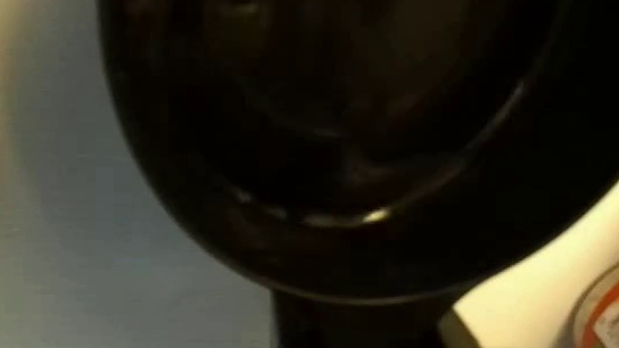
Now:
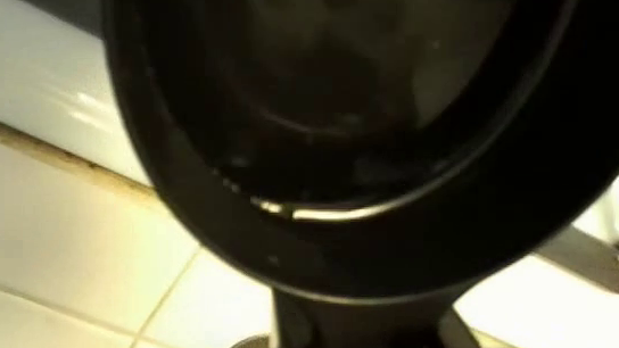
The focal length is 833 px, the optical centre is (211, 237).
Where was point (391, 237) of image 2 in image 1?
moved
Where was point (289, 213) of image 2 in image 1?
moved
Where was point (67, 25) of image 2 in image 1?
out of view
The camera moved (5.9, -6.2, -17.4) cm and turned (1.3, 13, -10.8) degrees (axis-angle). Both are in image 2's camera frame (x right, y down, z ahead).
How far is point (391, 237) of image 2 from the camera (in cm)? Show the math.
In image 1: it moved, so can't triangulate
Depth ≈ 15.2 cm
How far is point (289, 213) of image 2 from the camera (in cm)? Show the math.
In image 1: it moved, so can't triangulate
Depth ≈ 15.7 cm
